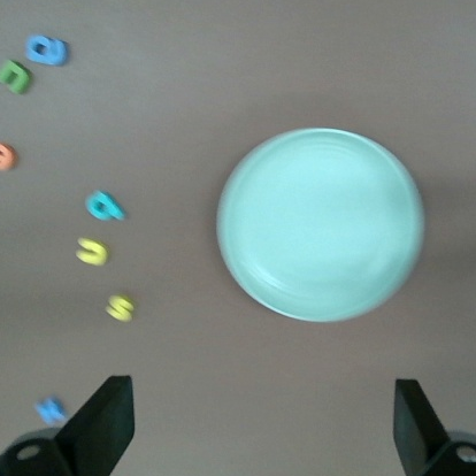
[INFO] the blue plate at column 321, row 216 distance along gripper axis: 30.5 centimetres
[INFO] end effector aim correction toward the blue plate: right by 3.9 centimetres, up by 3.5 centimetres
